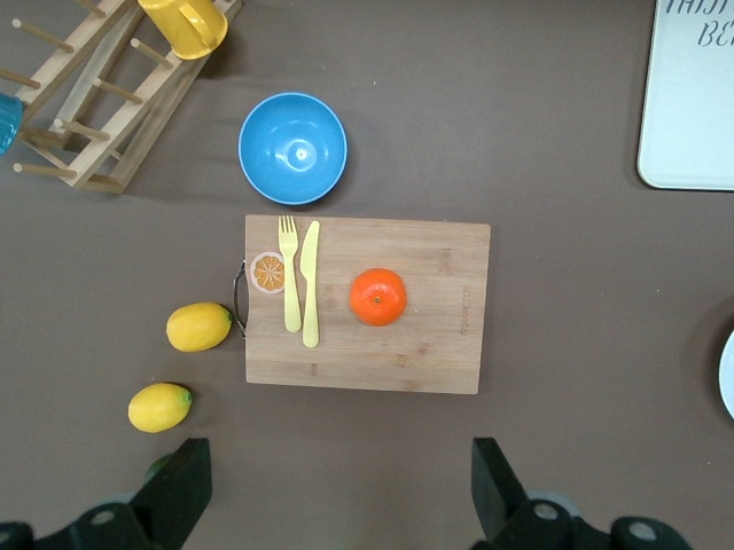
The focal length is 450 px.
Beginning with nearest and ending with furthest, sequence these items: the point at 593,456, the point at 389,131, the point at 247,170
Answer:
the point at 247,170
the point at 389,131
the point at 593,456

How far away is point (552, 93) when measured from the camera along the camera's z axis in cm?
57.6

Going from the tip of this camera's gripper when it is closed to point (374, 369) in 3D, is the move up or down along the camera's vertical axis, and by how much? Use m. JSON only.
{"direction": "down", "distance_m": 0.064}

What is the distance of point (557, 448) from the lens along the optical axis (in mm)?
639

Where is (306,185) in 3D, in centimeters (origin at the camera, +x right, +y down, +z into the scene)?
(-8.4, -12.4, 58.2)

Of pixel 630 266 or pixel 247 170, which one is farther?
pixel 630 266

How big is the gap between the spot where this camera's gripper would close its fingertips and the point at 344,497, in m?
0.56

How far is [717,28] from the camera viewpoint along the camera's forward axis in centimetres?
55.6

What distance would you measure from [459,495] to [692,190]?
53.3 centimetres

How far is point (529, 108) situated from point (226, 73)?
40.3 centimetres

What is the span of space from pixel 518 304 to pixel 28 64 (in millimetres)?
739

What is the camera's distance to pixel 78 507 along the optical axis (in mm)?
679

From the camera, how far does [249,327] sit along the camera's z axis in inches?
24.43

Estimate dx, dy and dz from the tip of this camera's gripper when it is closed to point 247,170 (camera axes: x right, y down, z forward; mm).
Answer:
(-144, -199, 389)

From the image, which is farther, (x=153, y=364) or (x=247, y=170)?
(x=153, y=364)

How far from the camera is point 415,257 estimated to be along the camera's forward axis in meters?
0.60

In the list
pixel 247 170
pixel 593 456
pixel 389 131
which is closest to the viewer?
pixel 247 170

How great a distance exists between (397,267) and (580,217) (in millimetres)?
256

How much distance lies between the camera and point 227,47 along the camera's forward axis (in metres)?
0.58

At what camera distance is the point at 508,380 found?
62.9cm

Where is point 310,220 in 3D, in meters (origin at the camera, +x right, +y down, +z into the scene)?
(-0.081, -0.079, 0.596)

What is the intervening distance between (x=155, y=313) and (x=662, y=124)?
0.73m

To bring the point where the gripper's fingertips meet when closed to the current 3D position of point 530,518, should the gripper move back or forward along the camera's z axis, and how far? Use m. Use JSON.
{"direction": "back", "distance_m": 0.062}

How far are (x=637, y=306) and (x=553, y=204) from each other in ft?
0.61

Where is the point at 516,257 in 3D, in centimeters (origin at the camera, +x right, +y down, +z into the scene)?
(19.9, -3.1, 60.6)

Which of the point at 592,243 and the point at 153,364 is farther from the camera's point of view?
the point at 153,364

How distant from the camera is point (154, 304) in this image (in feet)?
2.08
